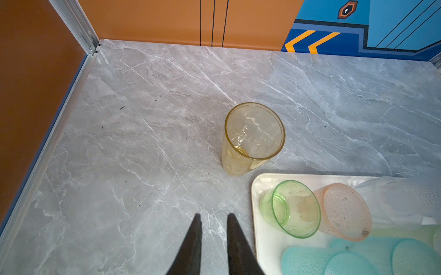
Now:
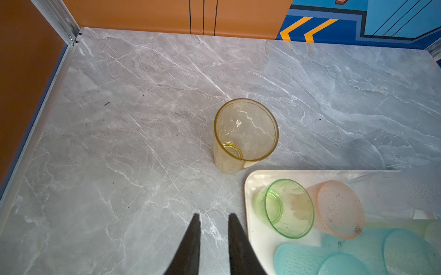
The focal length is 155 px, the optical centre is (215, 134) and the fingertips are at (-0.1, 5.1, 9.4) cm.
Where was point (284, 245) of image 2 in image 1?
[290, 248]
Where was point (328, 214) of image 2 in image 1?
[335, 218]
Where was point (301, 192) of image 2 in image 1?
[307, 194]
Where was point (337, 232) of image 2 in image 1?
[343, 234]
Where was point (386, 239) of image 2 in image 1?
[395, 248]
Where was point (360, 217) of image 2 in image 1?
[367, 220]
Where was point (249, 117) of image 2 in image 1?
[255, 123]
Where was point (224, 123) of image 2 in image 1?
[232, 127]
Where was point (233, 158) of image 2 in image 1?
[242, 157]
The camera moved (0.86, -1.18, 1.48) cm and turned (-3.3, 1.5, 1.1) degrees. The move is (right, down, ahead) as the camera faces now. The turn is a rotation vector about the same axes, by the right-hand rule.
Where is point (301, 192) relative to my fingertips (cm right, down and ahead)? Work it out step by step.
Same point in image 1: (307, 194)
Lens distortion: small
Without the rotation = (307, 194) rotated by (3.3, -1.5, -1.1) degrees = (301, 181)
Parallax in y = 181 - 192 = -11 px
Pixels from centre = 181 - 134 = 47 px
Depth = (focal length * move down - pixels from centre * move ahead) / parallax = (155 * (-1.18) - 47 * 1.48) / (-11) = (-182.9 - 69.56) / (-11) = -252.46 / (-11) = 23.0 cm
Right of the camera ≈ 12.8 cm
Down from the camera ≈ 8.0 cm
Offset = (right, down, depth) - fingertips = (12.8, 8.0, 23.0) - (-0.1, 5.1, 9.4) = (12.9, 2.9, 13.6) cm
Would closing now pinch that exact spot? no
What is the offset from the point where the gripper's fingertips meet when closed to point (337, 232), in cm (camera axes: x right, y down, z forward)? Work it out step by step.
Same point in image 1: (343, 234)
Lens distortion: small
Without the rotation = (343, 234) rotated by (3.3, -1.5, -1.1) degrees = (334, 218)
Parallax in y = 218 - 232 = -14 px
Pixels from centre = 218 - 134 = 84 px
Depth = (focal length * move down - pixels from centre * move ahead) / parallax = (155 * (-1.18) - 84 * 1.48) / (-14) = (-182.9 - 124.32) / (-14) = -307.22 / (-14) = 21.9 cm
Right of the camera ≈ 17.3 cm
Down from the camera ≈ 13.0 cm
Offset = (right, down, depth) - fingertips = (17.3, 13.0, 21.9) - (-0.1, 5.1, 9.4) = (17.4, 7.9, 12.5) cm
Would closing now pinch that exact spot? no
